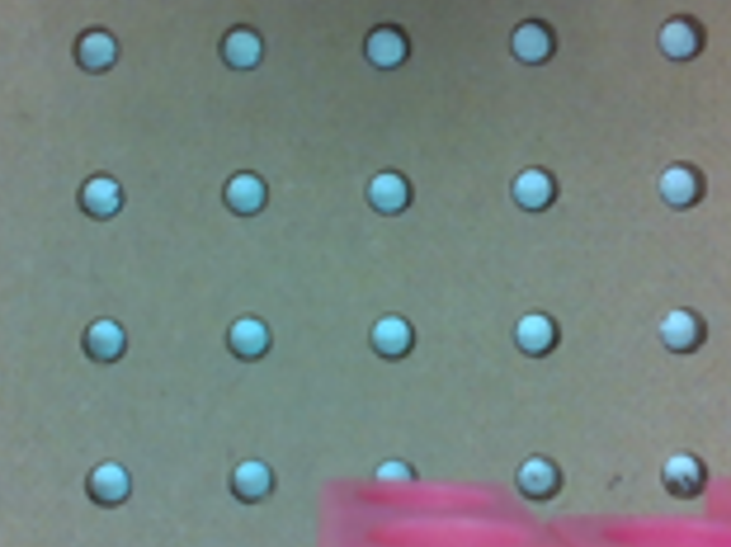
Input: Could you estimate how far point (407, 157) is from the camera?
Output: About 25.3 cm
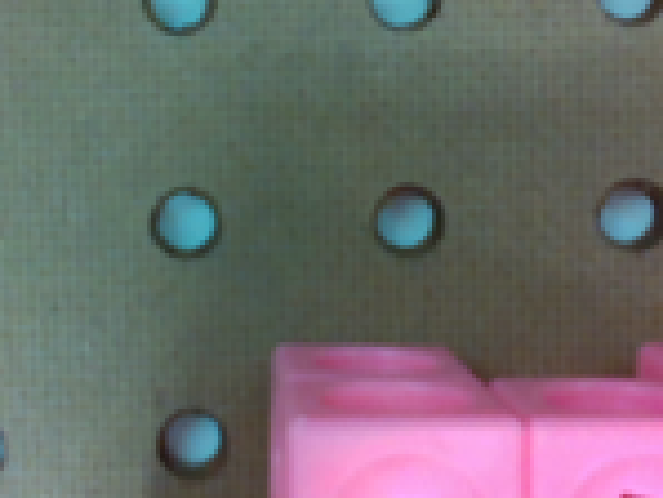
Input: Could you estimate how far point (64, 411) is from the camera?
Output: About 15.5 cm
